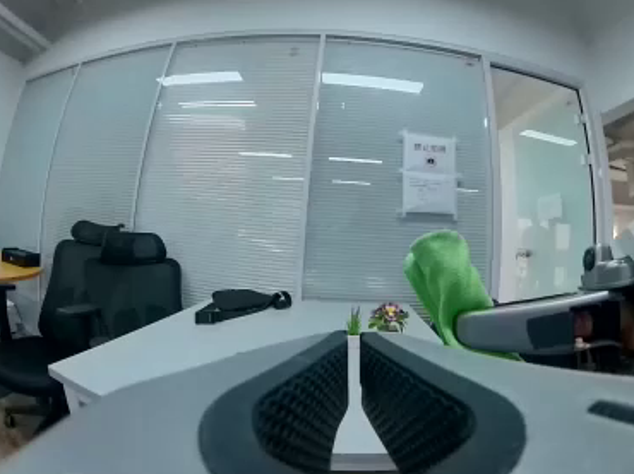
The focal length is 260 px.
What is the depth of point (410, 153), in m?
1.422
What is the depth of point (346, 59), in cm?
147.7
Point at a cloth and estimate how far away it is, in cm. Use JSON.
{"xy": [442, 281], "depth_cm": 17.4}
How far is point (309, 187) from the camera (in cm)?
138.7
